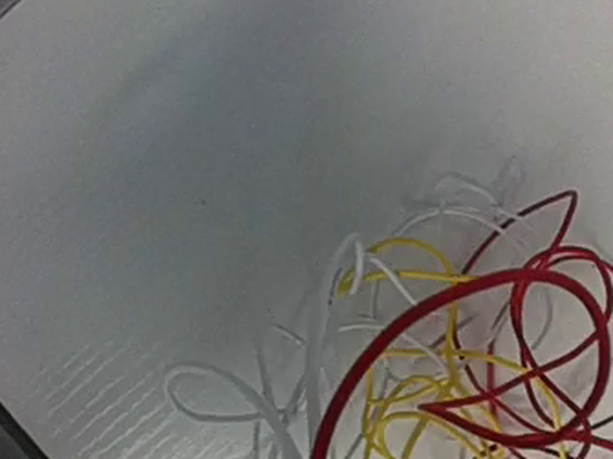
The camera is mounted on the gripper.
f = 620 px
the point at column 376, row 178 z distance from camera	0.218 m.
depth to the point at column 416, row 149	0.220 m.
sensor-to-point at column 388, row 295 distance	0.214 m.
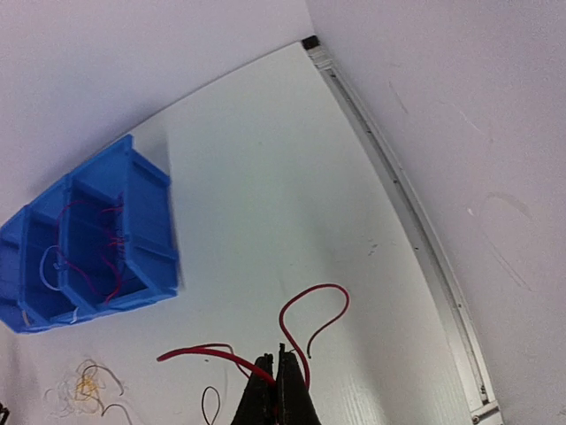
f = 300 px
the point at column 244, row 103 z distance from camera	0.508 m.
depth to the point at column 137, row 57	0.454 m.
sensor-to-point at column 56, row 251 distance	0.502 m.
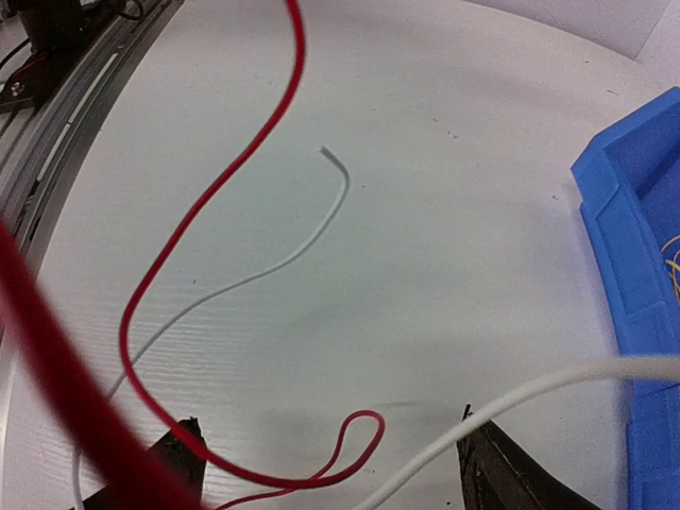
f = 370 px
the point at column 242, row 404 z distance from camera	0.149 m.
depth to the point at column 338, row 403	0.153 m.
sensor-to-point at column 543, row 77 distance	0.303 m.
